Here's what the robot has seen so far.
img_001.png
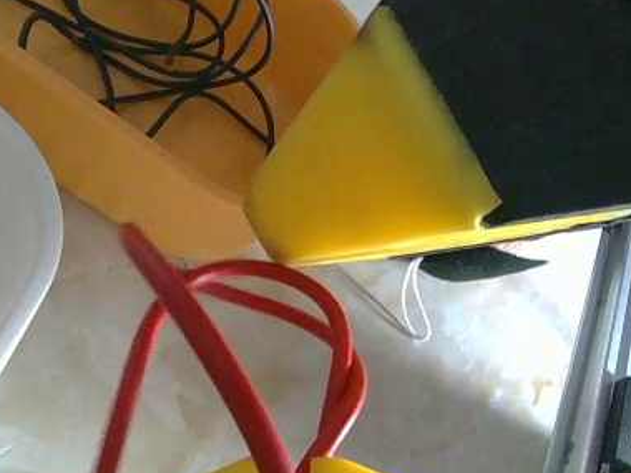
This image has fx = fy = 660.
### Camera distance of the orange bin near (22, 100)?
Approx. 22 cm.

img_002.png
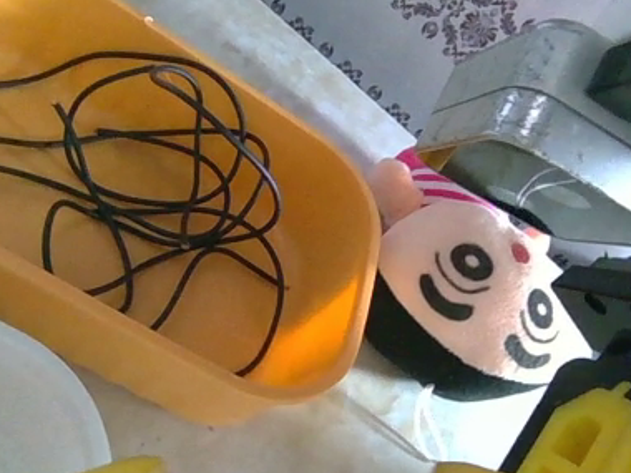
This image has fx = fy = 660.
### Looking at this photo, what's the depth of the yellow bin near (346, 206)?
Approx. 35 cm.

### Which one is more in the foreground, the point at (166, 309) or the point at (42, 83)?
The point at (166, 309).

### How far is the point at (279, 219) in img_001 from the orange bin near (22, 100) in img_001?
Approx. 15 cm.

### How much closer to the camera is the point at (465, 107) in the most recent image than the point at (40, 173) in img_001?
7 cm.

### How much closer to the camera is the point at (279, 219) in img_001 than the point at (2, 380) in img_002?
10 cm.

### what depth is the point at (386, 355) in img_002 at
Approx. 37 cm.

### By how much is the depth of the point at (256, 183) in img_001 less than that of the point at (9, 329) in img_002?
9 cm.

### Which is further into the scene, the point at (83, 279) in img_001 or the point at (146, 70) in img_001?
The point at (146, 70) in img_001.

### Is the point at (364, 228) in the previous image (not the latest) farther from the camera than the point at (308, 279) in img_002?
Nope.

